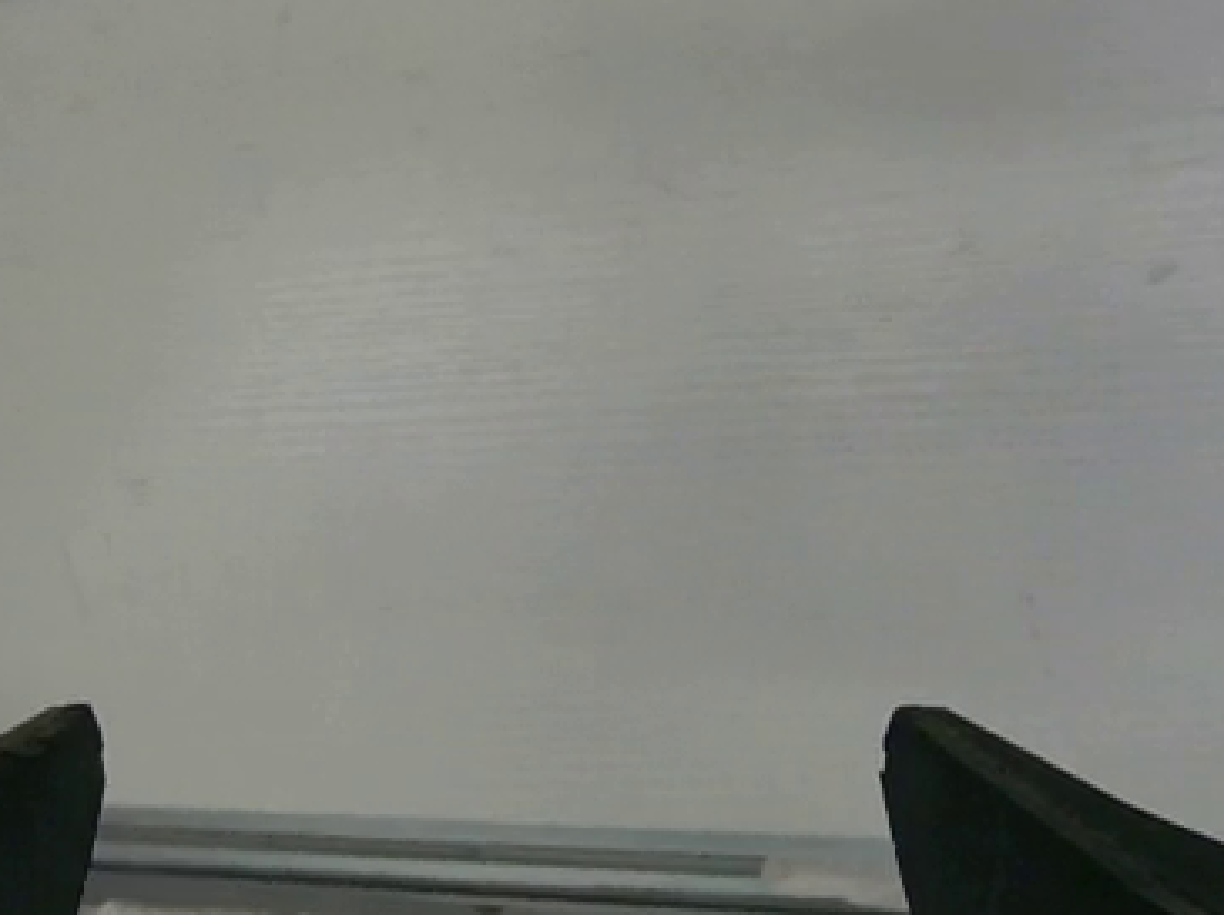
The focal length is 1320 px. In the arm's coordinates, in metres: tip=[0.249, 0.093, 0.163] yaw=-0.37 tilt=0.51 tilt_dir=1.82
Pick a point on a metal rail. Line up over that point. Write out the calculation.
Metal rail: at (420, 846)
Spot straight below the gripper: (729, 331)
Error right in the image ≈ -0.085 m
Error up in the image ≈ -0.169 m
Image right, in the arm's axes = (cos(yaw), sin(yaw)) = (cos(-0.37), sin(-0.37)) = (0.932, -0.362)
Image up, in the arm's axes = (-sin(yaw), cos(yaw)) = (0.362, 0.932)
Move = error right · image right + error up · image up = -0.085 · (0.932, -0.362) + (-0.169) · (0.362, 0.932) = (-0.140, -0.127) m
New position = tip + move = (0.249, 0.093) + (-0.140, -0.127) = (0.109, -0.034) m
Distance to move = √((-0.140)² + (-0.127)²) = 0.189 m
Already lined up (within 0.02 m)? 0.189 ≥ 0.02, so no
